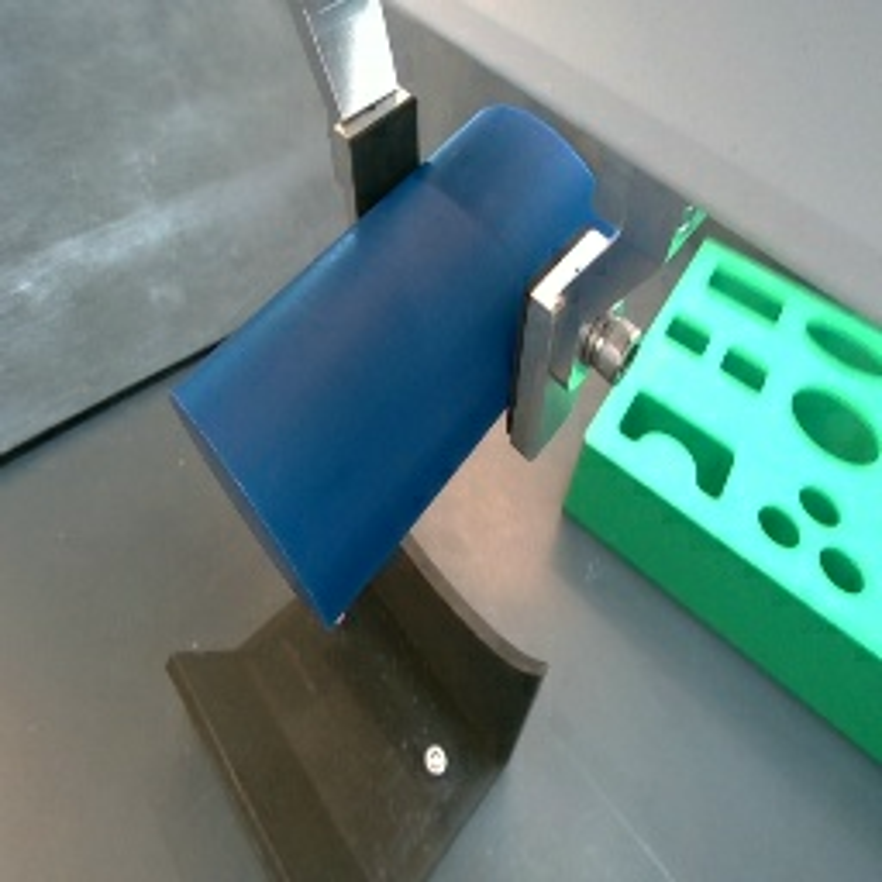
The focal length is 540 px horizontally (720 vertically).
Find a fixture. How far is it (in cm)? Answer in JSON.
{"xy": [346, 742], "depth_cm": 24.9}
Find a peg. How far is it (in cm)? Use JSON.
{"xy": [380, 363], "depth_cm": 11.6}
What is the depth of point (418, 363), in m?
0.119
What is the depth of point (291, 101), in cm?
43.0
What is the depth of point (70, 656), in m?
0.265
